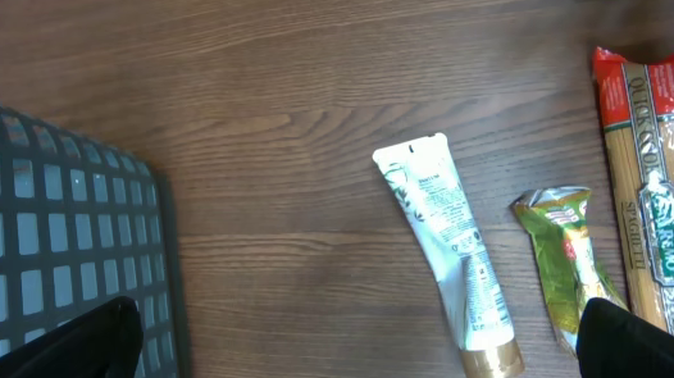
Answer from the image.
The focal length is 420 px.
Input: Where along the depth axis is the tube seen at (x=415, y=162), counting from the camera? Tell me briefly.
Output: 37.4 cm.
Input: Where along the depth axis is the green packet, counting from the camera? Tell me briefly.
Output: 32.2 cm.
Input: how far sideways is the tube seen at (x=415, y=162) from the tool tip
Tell me briefly.
Output: Estimate: 5.7 cm right.
Input: Left or right of the claw is the green packet? Tell me briefly.
Output: Looks like right.
